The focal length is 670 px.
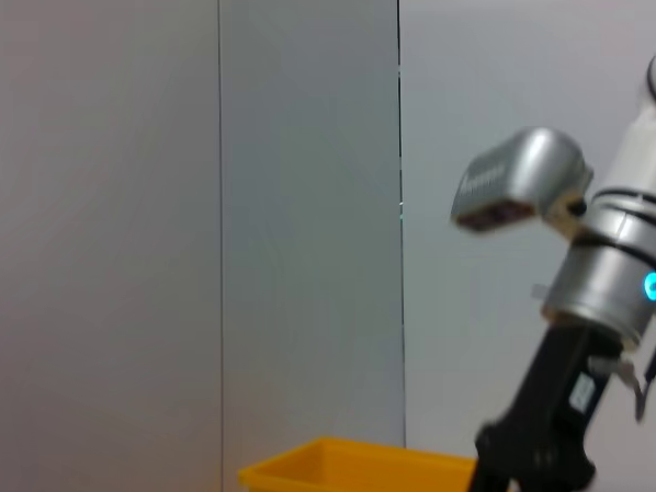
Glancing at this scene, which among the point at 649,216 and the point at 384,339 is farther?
the point at 384,339

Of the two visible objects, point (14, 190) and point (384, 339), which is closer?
point (14, 190)

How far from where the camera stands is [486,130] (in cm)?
93.9

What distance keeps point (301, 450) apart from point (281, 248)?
0.703 feet

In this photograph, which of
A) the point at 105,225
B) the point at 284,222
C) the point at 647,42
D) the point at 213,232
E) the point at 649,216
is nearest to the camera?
the point at 649,216

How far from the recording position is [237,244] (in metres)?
0.666

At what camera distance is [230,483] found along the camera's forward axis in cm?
64.7

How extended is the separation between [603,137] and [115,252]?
2.089ft

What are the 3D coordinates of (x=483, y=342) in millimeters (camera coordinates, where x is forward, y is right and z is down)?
(936, 215, 134)

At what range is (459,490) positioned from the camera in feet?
1.999

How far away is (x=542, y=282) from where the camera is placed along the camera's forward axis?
901 millimetres

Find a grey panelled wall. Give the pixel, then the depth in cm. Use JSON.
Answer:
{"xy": [189, 205], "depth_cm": 60.8}

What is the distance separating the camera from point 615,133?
86.3 centimetres

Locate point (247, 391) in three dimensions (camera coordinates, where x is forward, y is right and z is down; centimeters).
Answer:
(67.2, -8.1, 14.8)

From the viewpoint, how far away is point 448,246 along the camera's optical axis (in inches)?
37.86

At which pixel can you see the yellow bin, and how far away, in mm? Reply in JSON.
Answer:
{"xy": [352, 480], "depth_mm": 666}

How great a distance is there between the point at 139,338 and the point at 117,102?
0.636 ft

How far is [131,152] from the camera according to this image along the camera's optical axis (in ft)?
1.805

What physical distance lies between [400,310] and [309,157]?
0.311 meters
